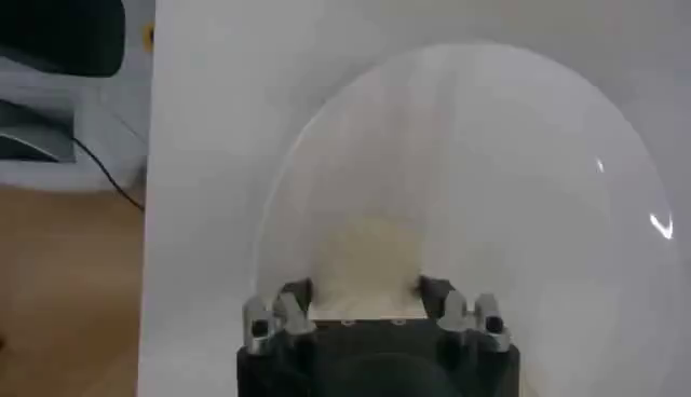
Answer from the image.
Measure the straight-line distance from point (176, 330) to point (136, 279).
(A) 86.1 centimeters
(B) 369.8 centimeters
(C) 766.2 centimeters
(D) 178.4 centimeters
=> (A)
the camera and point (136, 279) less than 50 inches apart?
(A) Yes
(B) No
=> (A)
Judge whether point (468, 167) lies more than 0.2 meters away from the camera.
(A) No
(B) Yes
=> (B)
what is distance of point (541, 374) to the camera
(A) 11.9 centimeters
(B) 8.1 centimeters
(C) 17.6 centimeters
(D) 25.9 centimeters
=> (D)
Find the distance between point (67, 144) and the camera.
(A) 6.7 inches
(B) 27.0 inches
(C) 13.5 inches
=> (B)
